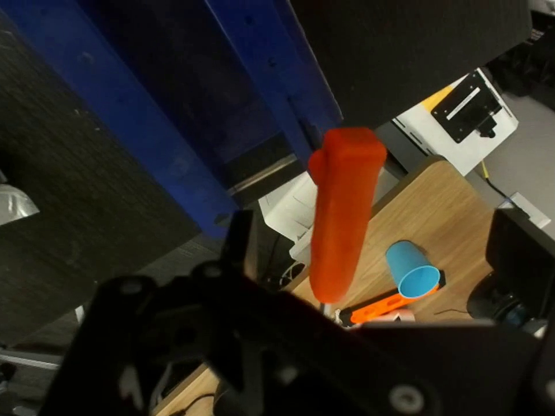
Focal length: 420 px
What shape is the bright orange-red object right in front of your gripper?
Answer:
It is long and narrow, like a bar, with a wider, blocky top end.
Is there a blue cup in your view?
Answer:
Yes, there is.
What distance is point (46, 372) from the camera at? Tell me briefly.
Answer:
Roughly 72.4 in from the viewpoint.
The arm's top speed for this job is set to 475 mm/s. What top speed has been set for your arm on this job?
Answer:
475 mm/s
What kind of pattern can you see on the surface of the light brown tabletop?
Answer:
Wood grain
